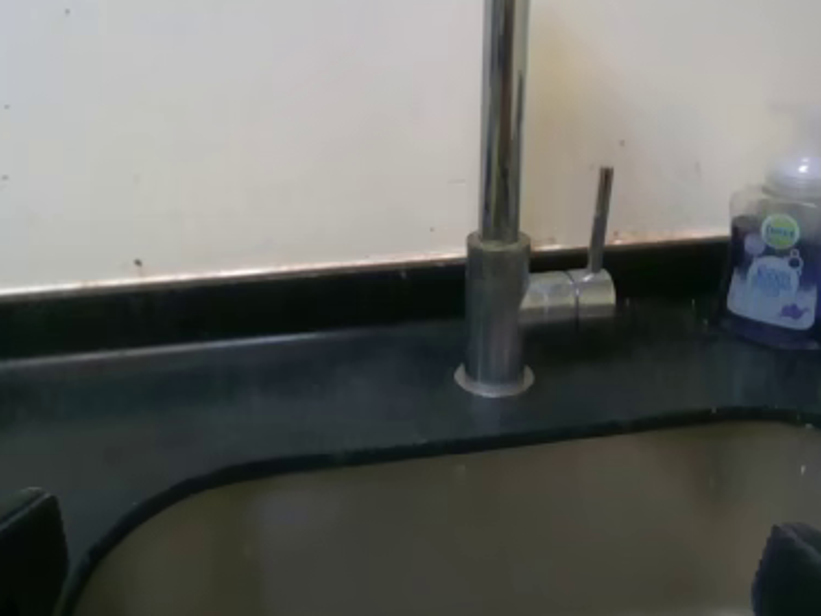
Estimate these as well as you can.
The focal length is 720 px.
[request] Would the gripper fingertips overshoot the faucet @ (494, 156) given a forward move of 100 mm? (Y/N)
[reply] N
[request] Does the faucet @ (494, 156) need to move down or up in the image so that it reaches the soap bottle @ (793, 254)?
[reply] Down
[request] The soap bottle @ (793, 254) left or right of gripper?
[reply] Right
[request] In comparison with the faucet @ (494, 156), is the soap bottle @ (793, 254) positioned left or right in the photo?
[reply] Right
